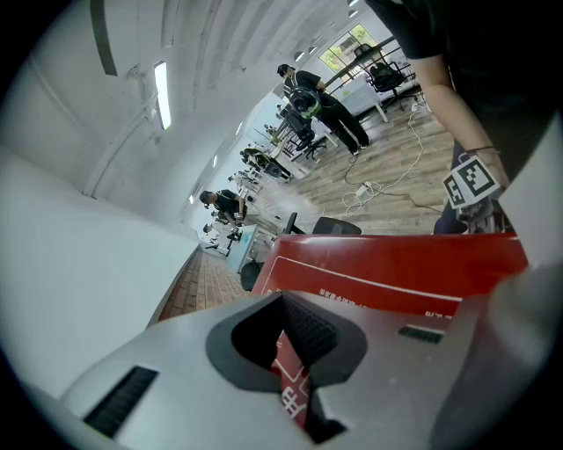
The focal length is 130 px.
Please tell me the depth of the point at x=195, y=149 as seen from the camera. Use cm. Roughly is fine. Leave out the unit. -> 254
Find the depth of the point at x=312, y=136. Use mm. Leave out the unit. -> 3086
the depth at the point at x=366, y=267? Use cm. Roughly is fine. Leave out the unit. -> 8
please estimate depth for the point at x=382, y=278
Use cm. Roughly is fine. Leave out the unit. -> 7
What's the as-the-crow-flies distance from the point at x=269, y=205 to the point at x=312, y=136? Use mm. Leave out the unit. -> 2306
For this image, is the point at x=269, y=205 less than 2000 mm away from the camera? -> Nope
